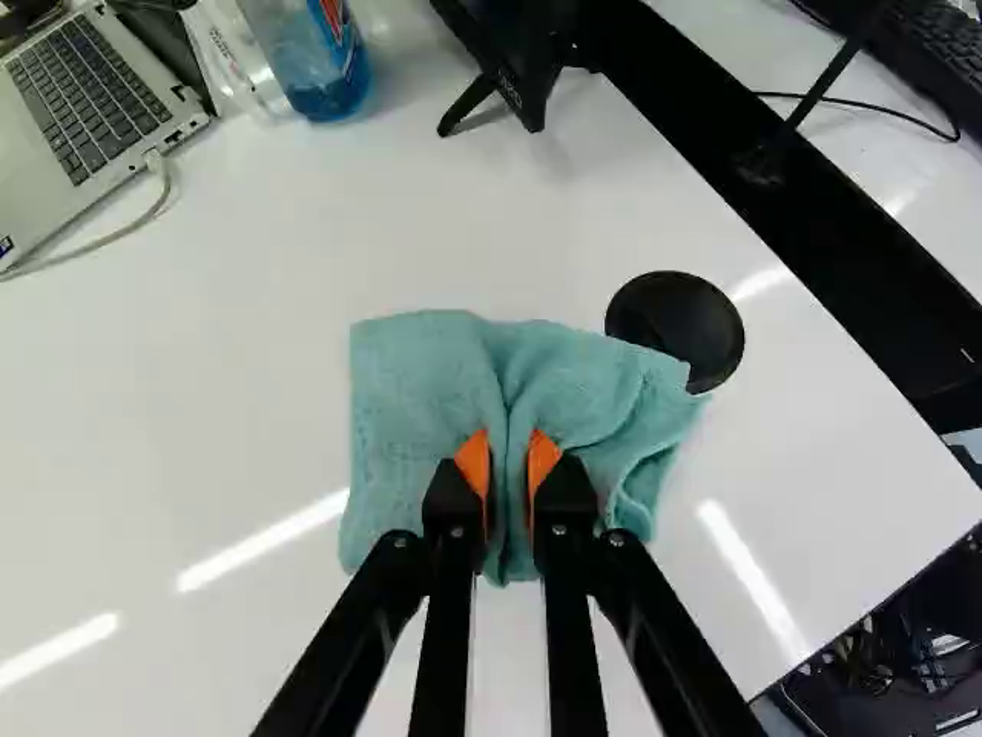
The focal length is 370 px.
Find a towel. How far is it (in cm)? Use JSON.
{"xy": [410, 404], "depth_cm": 20.4}
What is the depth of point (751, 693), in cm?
17.7
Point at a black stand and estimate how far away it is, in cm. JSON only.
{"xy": [516, 54], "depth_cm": 21.7}
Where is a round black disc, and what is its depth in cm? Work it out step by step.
Position in the image: (677, 326)
Edges: (624, 285), (738, 363)
Size in pixels = √((738 - 624)² + (363 - 285)²) = 138 px
True size ≈ 8.8 cm
Depth = focal length × true size / size in pixels = 370 × 8.8 / 138 = 23.6 cm
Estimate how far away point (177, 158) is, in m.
0.308
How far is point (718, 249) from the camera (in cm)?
25.7
